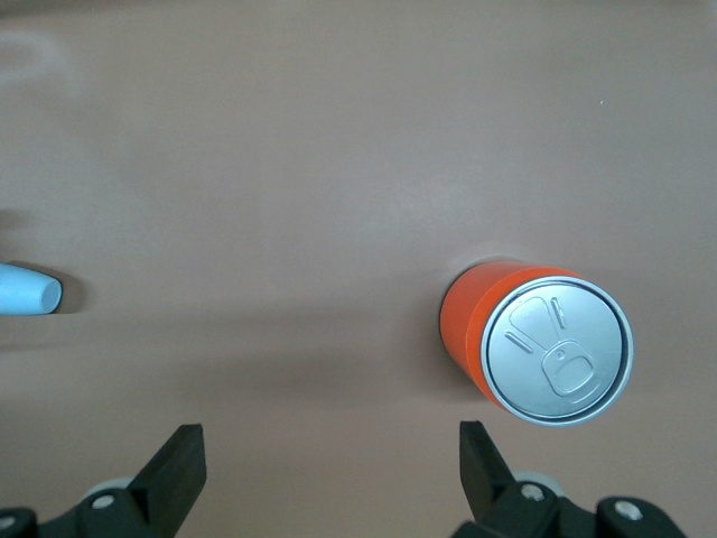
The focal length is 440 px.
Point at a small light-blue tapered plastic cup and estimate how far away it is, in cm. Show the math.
Location: (28, 291)
Edge pixels: (30, 270), (30, 314)
Size in pixels = 314 - 270 = 44 px
Actual size ≈ 6.4 cm
Depth = focal length * actual size / size in pixels = 440 * 6.4 / 44 = 64.0 cm
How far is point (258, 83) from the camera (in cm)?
64.8
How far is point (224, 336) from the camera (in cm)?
67.4
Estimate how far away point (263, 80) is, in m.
0.647
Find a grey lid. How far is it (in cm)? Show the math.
Location: (556, 346)
Edge pixels: (481, 351), (632, 351)
Size in pixels = 632 - 481 = 151 px
Actual size ≈ 16.4 cm
Depth = focal length * actual size / size in pixels = 440 * 16.4 / 151 = 47.8 cm
